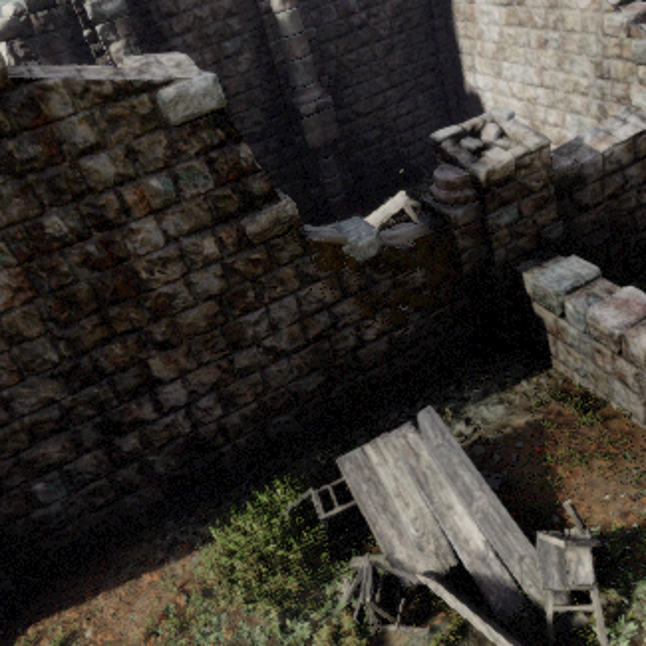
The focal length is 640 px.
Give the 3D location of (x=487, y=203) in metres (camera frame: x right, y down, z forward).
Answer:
(2.53, -1.85, 9.39)

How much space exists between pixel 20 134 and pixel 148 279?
229 cm

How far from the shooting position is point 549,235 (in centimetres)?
1005

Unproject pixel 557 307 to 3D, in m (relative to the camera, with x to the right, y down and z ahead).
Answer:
(3.45, -0.27, 9.13)

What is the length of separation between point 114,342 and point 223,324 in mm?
1436

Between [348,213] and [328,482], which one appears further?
[348,213]

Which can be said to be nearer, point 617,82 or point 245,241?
point 245,241

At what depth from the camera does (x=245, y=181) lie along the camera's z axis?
27.1ft

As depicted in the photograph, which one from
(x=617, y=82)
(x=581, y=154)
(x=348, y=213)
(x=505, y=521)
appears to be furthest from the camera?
(x=348, y=213)

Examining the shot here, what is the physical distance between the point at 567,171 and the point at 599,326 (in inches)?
117

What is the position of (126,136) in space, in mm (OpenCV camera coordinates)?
(-2323, -2259, 7510)

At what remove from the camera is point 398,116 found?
18631 millimetres

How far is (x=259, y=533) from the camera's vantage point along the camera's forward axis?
849 cm

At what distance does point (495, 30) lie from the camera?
15.3 m

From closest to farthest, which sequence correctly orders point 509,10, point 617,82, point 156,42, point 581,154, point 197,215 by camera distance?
point 197,215, point 581,154, point 617,82, point 509,10, point 156,42

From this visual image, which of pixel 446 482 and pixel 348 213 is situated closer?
pixel 446 482

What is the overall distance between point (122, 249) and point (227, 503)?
418 cm

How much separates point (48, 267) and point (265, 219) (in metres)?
2.70

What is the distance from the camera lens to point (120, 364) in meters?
8.85

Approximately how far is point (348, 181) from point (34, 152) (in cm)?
1243

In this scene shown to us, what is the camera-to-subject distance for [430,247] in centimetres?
974

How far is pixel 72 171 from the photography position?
24.6 ft

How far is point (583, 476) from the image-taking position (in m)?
8.32
